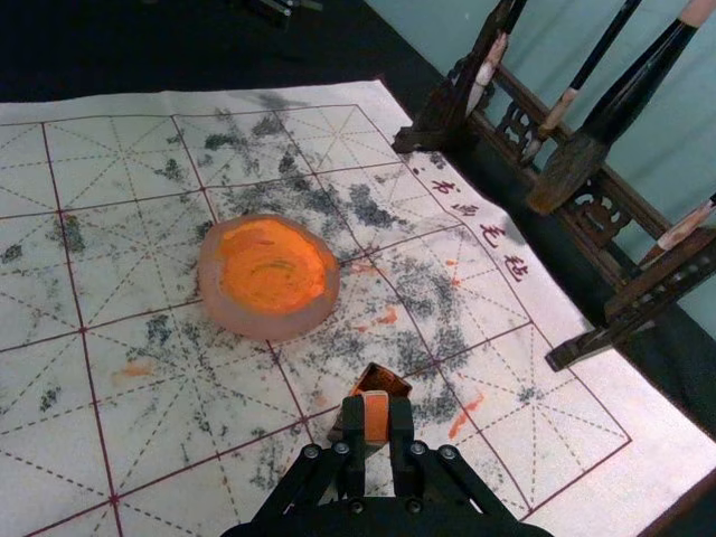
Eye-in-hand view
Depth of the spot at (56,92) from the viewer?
37.6 cm

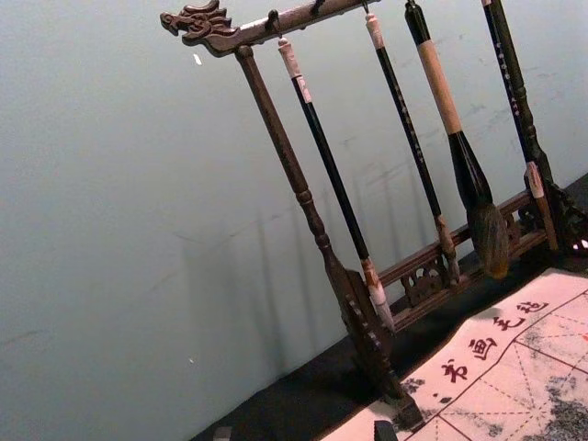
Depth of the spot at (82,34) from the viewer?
30.9 cm

